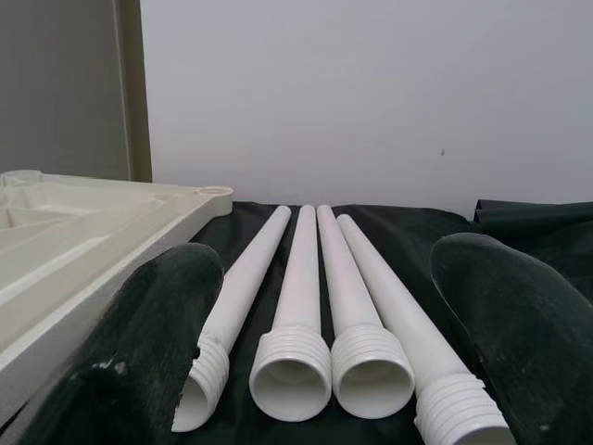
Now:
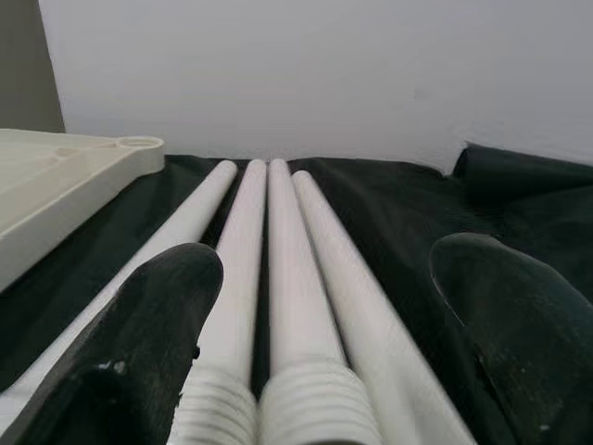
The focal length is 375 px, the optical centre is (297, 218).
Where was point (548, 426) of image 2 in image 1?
on the gripper
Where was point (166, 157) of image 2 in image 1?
[233, 203]
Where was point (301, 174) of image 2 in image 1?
[344, 217]
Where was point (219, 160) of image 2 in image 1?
[276, 206]
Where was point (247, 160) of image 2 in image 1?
[299, 206]
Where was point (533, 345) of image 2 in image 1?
on the gripper
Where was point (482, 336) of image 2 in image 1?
on the gripper
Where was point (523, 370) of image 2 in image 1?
on the gripper
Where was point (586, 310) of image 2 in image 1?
on the gripper
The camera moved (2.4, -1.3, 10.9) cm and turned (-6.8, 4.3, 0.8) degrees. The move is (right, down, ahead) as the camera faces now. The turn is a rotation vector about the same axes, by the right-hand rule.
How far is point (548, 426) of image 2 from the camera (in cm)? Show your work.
Same point in image 1: it moves with the camera, so can't triangulate
Depth by eye ~ 6.1 cm
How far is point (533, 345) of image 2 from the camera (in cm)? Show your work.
Same point in image 1: it moves with the camera, so can't triangulate
Depth by eye ~ 6.5 cm
